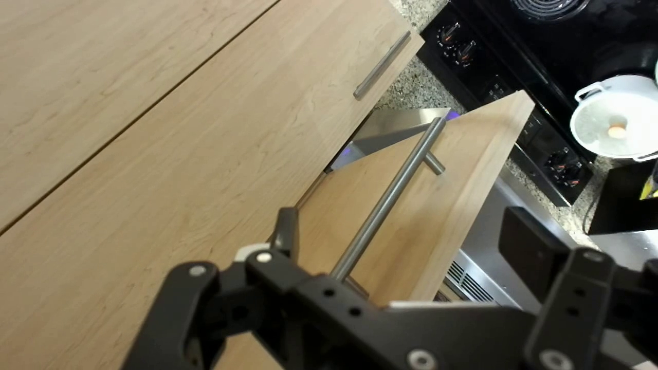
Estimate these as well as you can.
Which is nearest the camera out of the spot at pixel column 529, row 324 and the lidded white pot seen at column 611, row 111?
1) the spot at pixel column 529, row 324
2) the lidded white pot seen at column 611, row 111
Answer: 1)
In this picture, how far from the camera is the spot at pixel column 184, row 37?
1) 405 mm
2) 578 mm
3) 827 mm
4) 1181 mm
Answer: 2)
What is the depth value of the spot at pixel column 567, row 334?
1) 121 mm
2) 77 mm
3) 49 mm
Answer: 2)
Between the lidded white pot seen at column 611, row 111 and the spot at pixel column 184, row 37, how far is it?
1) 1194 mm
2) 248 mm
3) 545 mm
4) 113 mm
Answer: 1)
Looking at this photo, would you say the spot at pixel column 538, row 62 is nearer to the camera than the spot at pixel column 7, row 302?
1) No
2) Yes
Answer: 1)
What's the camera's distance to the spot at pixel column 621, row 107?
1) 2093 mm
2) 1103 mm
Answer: 2)
